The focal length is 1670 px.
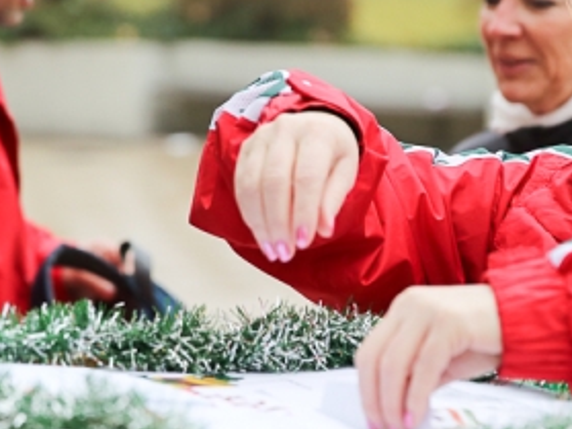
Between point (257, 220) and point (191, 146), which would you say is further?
point (191, 146)

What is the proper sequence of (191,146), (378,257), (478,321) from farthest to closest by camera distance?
1. (191,146)
2. (378,257)
3. (478,321)

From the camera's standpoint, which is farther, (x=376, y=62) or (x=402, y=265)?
(x=376, y=62)

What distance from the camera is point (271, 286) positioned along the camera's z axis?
10069 mm

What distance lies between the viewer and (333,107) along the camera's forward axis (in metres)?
1.84

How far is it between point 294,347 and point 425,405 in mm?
422

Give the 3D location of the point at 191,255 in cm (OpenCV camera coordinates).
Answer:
(-63, 27, 1123)

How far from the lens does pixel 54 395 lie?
152 centimetres

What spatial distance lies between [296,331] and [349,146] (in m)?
0.23

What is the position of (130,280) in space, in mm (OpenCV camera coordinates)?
(-315, 133, 3415)

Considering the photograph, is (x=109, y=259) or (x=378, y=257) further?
(x=109, y=259)

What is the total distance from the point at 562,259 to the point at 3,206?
1.99m

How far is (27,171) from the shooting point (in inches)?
601

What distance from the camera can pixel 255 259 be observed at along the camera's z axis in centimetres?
202

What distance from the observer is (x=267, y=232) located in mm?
1645

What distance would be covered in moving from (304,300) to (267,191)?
0.59m

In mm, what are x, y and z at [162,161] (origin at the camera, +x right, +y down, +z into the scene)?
(-1205, -525, 16513)

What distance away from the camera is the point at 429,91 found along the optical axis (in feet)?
62.8

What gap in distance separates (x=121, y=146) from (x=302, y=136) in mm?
16049

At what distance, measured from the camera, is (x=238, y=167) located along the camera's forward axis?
169 cm

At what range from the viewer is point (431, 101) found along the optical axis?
19.0 metres

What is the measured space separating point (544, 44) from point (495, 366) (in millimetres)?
1879

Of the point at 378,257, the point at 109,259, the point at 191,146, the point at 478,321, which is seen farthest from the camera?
the point at 191,146
